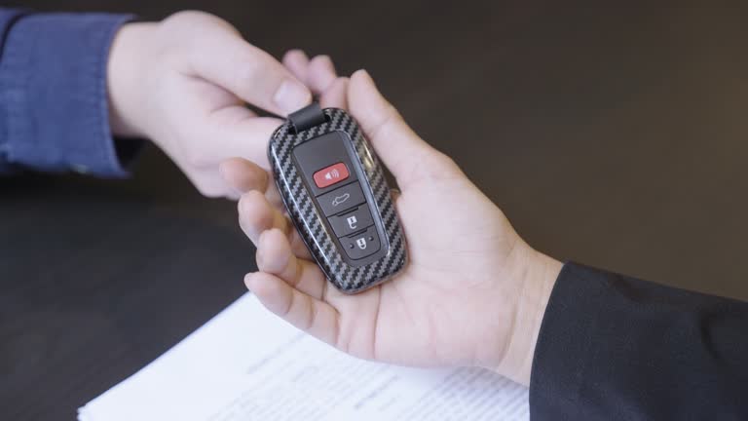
Q: For this image, is the carbon fiber pattern key cover seen at (315, 217) less than 7.4 in away from the camera?
A: No.
Q: Could you estimate how far the car key fob seen at (338, 197) is from the camera, in inches? A rough figure will do.
A: 18
Q: How much distance lies between the point at (204, 361) and the key fob button seen at (341, 199), point to point, in inches? A rough figure will do.
A: 4
Q: How far apart are the car key fob seen at (338, 197) and the point at (721, 37) in real space, point to point, in inches? A rough figure will do.
A: 10
Q: How far does the key fob button seen at (341, 199) lie from the point of view of this shot, in inches? A rough figure will do.
A: 18
Q: What's the camera's distance to the point at (721, 37), in inches? A rough figure will do.
A: 23
Q: Please tell me the depth of the point at (627, 248) as seen from the camera. Measure in inches. A rough figure will do.
A: 19
